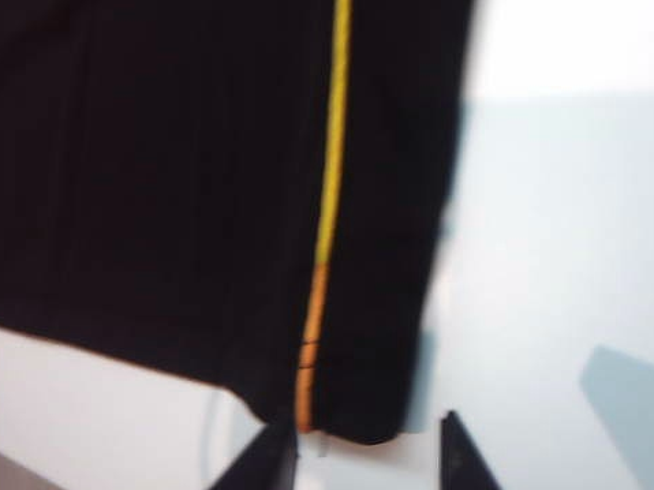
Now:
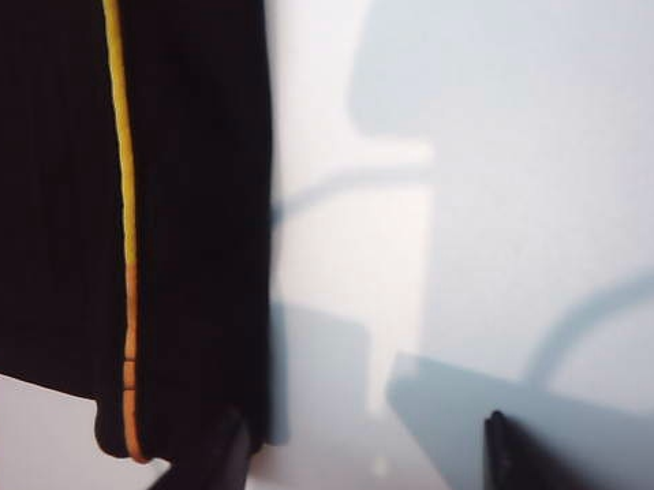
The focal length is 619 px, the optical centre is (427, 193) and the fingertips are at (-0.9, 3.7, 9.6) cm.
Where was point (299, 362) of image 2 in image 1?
[437, 362]
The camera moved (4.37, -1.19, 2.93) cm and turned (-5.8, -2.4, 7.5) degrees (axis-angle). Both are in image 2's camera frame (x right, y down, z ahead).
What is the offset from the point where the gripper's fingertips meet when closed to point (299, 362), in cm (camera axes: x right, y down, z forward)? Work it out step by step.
In image 1: (437, 362)
Lens distortion: small
With the camera's turn undone = (437, 362) rotated by (5.8, 2.4, -7.5) degrees = (480, 292)
Shift in x = 480 - 299 = 181 px
Pixels from centre = 480 - 427 = 53 px
Depth = (focal length * move right - pixels from centre * move ahead) / shift = (619 * 4.37 - 53 * 2.93) / 181 = (2705.03 - 155.29) / 181 = 2549.74 / 181 = 14.1 cm
Right of the camera = (x - centre x) * depth / focal length = (299 - 427) * 14.1 / 619 = -2.9 cm
Down from the camera = (y - centre y) * depth / focal length = (362 - 193) * 14.1 / 619 = 3.8 cm
Offset = (right, down, depth) - fingertips = (-2.9, 3.8, 14.1) - (-0.9, 3.7, 9.6) = (-2.0, 0.1, 4.5) cm
Would the fingertips close on that exact spot? no
